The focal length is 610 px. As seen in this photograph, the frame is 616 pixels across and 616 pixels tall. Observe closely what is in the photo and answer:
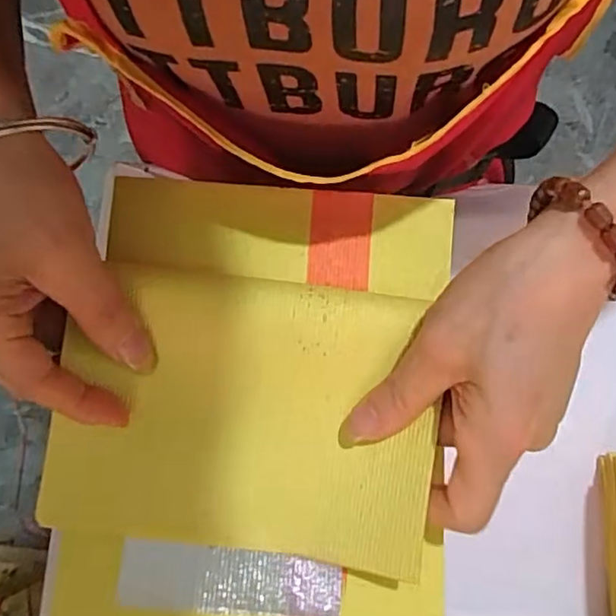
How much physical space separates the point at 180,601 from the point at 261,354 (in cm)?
10.4

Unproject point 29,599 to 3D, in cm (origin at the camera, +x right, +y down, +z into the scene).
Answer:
(-45.7, 47.8, 103.0)

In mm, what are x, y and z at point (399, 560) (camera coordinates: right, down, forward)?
(36, 97, 238)

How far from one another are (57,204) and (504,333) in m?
0.168

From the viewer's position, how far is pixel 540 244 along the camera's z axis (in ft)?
0.675

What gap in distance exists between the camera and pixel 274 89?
0.220 metres

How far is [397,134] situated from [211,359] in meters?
0.121

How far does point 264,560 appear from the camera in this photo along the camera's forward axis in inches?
10.07

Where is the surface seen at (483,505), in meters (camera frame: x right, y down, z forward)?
(0.063, 0.071, 0.220)

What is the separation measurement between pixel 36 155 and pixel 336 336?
0.440 ft

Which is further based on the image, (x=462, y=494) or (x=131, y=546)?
(x=131, y=546)

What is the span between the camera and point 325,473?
0.252 m

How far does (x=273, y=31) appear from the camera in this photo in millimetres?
185

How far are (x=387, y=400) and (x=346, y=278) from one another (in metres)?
0.063

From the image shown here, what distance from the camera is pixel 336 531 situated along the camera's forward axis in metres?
0.248

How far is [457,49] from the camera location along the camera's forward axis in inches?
7.20

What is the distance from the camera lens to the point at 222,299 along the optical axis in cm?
25.5

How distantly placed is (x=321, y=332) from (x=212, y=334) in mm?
46

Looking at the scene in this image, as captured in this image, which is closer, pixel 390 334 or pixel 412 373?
pixel 412 373

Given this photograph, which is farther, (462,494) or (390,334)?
(390,334)

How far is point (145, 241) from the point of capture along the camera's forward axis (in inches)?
11.04
